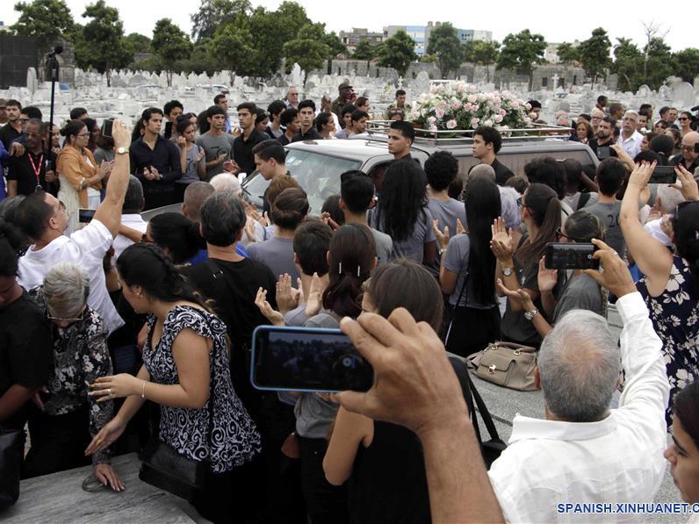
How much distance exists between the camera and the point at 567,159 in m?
7.01

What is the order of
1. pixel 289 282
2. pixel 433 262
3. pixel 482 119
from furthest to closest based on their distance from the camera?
1. pixel 482 119
2. pixel 433 262
3. pixel 289 282

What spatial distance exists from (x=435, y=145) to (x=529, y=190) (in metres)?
2.98

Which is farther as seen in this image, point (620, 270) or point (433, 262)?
point (433, 262)

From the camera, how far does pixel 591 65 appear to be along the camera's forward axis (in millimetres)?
51828

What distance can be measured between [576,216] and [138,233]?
2650 mm

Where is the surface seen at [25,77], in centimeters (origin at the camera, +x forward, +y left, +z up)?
(2745, 1277, 726)

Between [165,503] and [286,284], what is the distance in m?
1.13

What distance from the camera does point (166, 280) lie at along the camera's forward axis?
9.85ft

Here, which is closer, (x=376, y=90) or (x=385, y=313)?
(x=385, y=313)

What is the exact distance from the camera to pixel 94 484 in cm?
317

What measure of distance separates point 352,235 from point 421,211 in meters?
2.10

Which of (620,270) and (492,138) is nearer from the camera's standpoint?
(620,270)

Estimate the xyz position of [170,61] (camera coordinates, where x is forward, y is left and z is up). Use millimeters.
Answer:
(51106, 13055, 14624)

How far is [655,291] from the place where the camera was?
11.8 ft

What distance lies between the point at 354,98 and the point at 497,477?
12750mm

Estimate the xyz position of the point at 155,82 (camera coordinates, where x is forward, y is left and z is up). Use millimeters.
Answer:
(29091, 8055, 7487)

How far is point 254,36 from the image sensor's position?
4980 cm

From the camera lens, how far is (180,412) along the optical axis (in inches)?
118

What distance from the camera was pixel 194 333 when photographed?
2857 millimetres

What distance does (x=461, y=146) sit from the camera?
7.31 metres

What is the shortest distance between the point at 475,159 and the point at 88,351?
484 centimetres

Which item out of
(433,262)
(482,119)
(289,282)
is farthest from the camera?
(482,119)
